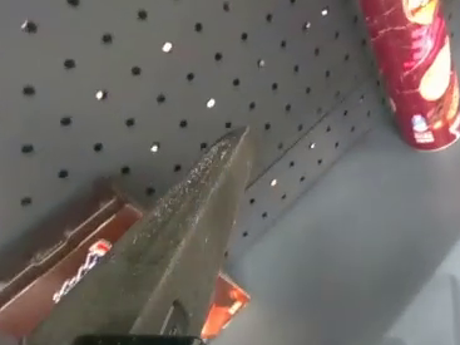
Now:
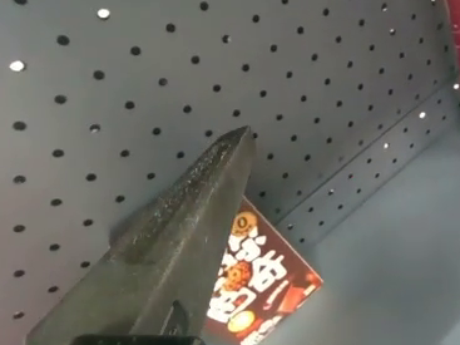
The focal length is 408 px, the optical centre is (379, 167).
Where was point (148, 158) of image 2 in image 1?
[22, 180]
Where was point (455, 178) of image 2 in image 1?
[383, 175]
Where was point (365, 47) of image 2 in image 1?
[275, 43]
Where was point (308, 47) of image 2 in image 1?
[210, 45]
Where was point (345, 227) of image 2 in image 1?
[271, 236]
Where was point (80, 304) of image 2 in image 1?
on the gripper
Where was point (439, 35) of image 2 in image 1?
[355, 29]
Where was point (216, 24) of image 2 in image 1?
[94, 22]
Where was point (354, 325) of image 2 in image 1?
[284, 340]
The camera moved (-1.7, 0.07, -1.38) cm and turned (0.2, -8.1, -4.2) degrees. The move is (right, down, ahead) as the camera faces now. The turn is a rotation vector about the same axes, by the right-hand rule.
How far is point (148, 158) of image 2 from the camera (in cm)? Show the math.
In image 1: (22, 180)
Lens distortion: too large to triangulate
Depth by eye ≈ 28.7 cm
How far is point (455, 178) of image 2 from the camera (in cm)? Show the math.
In image 1: (383, 175)
Lens distortion: small
Corrected for the turn = (383, 175) rotated by (-0.2, 8.1, 4.2) degrees = (440, 179)
Parallax in x = 440 - 455 = -15 px
Pixels from centre = 440 - 379 = 61 px
Depth = (focal length * move right - pixels from centre * move ahead) / parallax = (408 * (-1.7) - 61 * (-1.38)) / (-15) = (-693.6 - (-84.18)) / (-15) = -609.42 / (-15) = 40.6 cm
